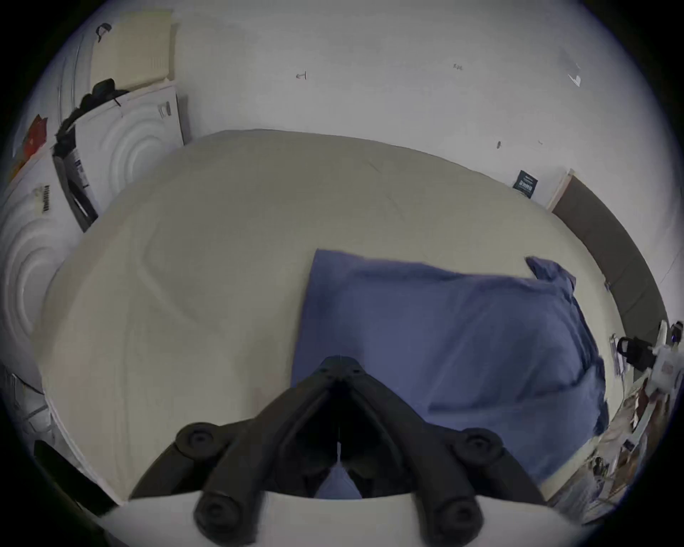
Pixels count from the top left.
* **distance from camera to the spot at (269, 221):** 292 mm
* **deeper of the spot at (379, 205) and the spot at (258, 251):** The spot at (379, 205)
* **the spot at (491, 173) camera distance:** 803 mm
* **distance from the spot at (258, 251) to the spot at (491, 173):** 1178 mm
